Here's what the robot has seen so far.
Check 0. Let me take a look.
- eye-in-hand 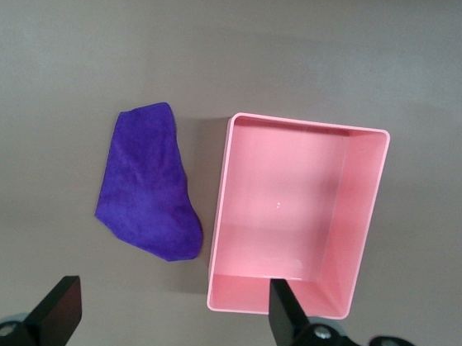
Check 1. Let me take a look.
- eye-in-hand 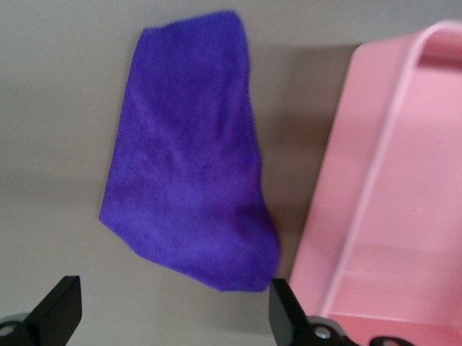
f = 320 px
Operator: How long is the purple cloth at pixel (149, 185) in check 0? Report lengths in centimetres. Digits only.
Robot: 26.9
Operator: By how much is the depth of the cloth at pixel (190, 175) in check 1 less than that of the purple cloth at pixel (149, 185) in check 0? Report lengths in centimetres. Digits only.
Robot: 24.9
